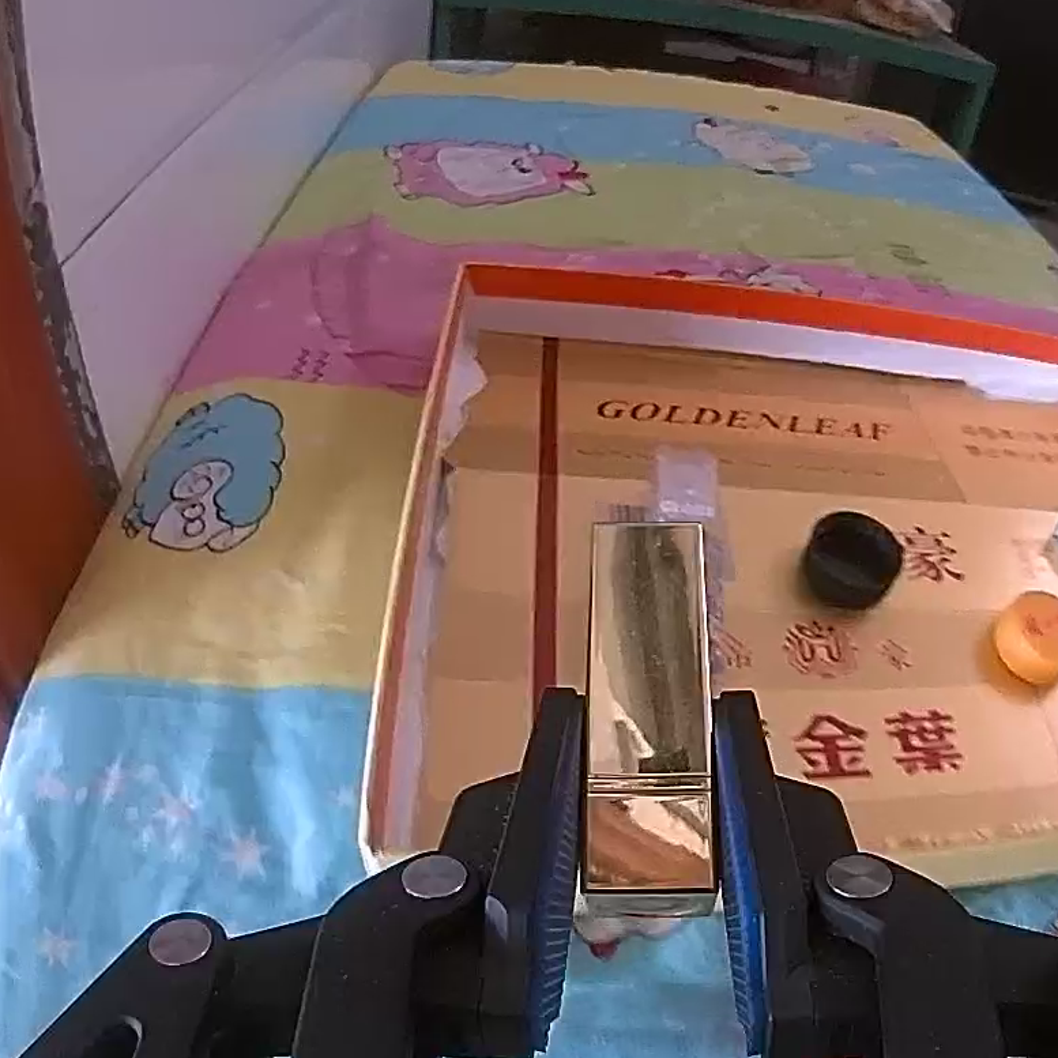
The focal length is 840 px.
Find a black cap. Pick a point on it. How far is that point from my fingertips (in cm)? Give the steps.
Where the fingertips would meet: pixel (652, 715), depth ≈ 13.1 cm
Black cap: pixel (855, 554), depth ≈ 25.4 cm
Forward = object depth - fingertip depth = 25.4 - 13.1 = 12.3 cm
Right of the fingertips ≈ 6.2 cm
Down from the fingertips ≈ -1.7 cm
Straight-line distance = sqrt(forward^2 + right^2 + down^2) = sqrt(12.3^2 + 6.2^2 + (-1.7)^2) = 13.9 cm
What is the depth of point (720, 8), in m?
1.009
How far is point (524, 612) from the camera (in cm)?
22.9
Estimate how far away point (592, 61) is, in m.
1.667
